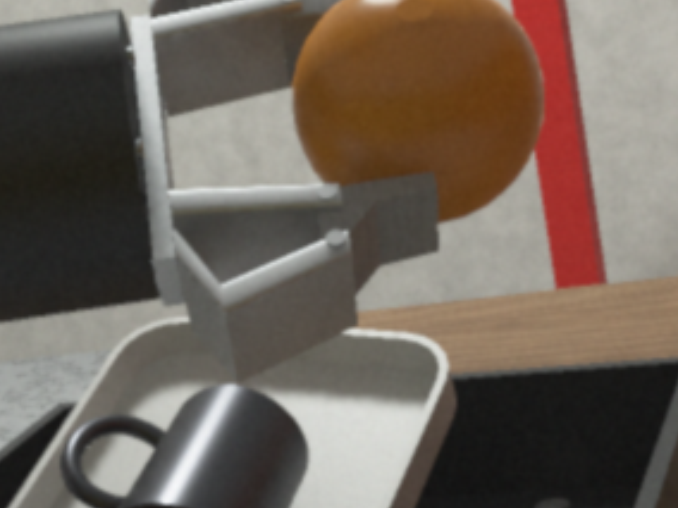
If I'm looking through this camera, how far away is the mug at pixel (201, 473)? (in centimetres)
Answer:
Looks like 73.2 centimetres.
Camera-to-point at (569, 444) range? (in centimetres)
Answer:
That's 92.8 centimetres.
Next, the distance between the mug at pixel (201, 473) and the point at (504, 442). (in centimetres)
Answer:
approx 26.0 centimetres
distance camera the point at (177, 94)
(in centimetres)
Answer:
Roughly 44.5 centimetres.
How far is the point at (516, 468) from me, looking through this camera? (in centimetres)
Answer:
Close to 94.2 centimetres.
How far does the point at (504, 442) lie from the point of view of this shot? (in centimetres)
Answer:
The camera is 94.0 centimetres from the point at (504, 442).
For my depth test, please say which of the point at (278, 375) and the point at (3, 96) is the farther object.
Answer:
The point at (278, 375), by depth.
